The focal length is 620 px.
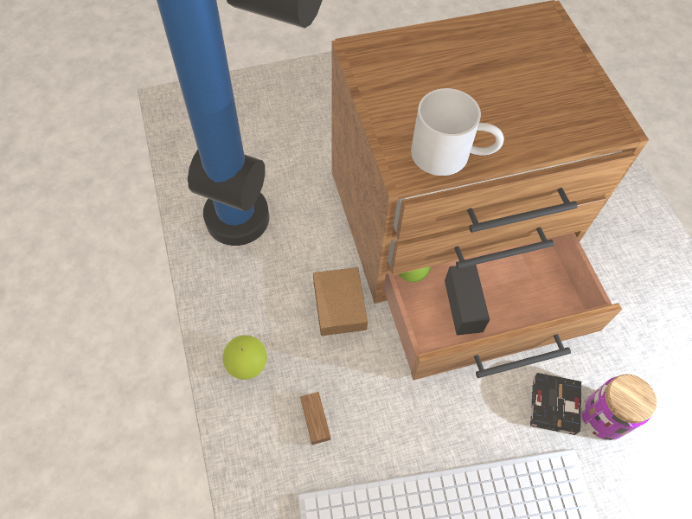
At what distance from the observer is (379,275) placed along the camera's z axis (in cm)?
100.1

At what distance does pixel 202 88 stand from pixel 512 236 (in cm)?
51.6

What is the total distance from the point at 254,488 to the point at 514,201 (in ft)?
1.884

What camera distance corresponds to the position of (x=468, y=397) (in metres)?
1.016

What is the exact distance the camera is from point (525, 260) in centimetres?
112.4

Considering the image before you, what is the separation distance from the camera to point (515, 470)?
0.946 m

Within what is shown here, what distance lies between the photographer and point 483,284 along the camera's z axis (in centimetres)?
110.0

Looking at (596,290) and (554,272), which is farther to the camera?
(554,272)

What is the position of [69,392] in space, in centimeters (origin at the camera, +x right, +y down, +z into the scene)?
(-86.6, 41.6, 194.6)

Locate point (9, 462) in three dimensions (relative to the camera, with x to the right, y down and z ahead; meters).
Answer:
(-0.998, 0.601, 1.841)

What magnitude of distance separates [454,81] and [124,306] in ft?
5.078

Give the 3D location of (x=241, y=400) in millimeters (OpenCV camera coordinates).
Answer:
(-169, 229, 1006)

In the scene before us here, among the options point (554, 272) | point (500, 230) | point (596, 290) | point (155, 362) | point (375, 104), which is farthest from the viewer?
point (155, 362)

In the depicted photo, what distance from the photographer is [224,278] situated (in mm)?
1114

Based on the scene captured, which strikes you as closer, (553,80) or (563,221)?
(553,80)

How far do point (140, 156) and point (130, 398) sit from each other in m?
0.958

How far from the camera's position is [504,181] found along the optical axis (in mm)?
840

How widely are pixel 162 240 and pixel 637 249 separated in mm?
1602

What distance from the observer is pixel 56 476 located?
1.824 metres

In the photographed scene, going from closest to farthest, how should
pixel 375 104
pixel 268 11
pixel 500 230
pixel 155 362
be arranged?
pixel 268 11 → pixel 375 104 → pixel 500 230 → pixel 155 362

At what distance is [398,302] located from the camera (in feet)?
3.283

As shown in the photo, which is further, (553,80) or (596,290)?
(596,290)

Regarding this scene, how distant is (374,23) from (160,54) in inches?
37.37
